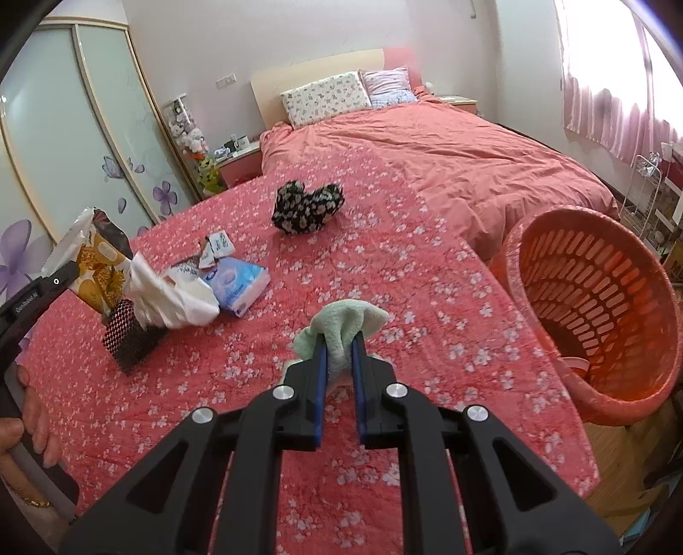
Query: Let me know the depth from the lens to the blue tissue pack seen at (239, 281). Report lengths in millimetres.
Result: 229 millimetres.
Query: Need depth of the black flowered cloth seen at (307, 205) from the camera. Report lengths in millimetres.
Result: 258 millimetres.
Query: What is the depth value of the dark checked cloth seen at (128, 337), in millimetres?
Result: 218 millimetres.
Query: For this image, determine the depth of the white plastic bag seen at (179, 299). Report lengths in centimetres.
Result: 18.9 centimetres.
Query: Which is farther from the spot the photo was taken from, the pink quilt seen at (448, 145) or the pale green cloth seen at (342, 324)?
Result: The pink quilt.
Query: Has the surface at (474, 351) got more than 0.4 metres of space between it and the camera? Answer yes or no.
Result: No.
